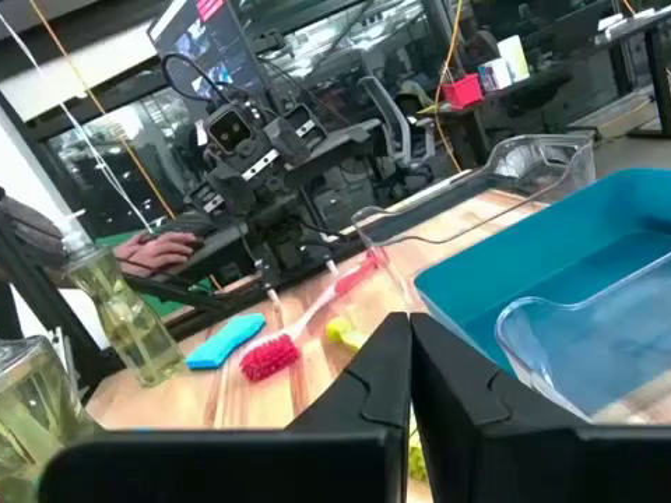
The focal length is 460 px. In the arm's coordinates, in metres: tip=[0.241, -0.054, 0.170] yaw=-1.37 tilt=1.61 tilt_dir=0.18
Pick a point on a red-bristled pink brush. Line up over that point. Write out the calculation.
Red-bristled pink brush: pixel (273, 351)
Going straight down, the gripper lands: below the image
Offset right in the image ≈ -0.201 m
Offset up in the image ≈ 0.362 m
Image right, in the arm's axes = (cos(yaw), sin(yaw)) = (cos(-1.37), sin(-1.37)) = (0.199, -0.980)
Image up, in the arm's axes = (-sin(yaw), cos(yaw)) = (0.980, 0.199)
Move = offset right × image right + offset up × image up = -0.201 × (0.199, -0.980) + 0.362 × (0.980, 0.199) = (0.315, 0.269) m
New position = tip + move = (0.241, -0.054) + (0.315, 0.269) = (0.556, 0.215) m
Length of the move = √(0.315² + 0.269²) = 0.414 m
Already lined up (within 0.02 m)? 0.414 ≥ 0.02, so no
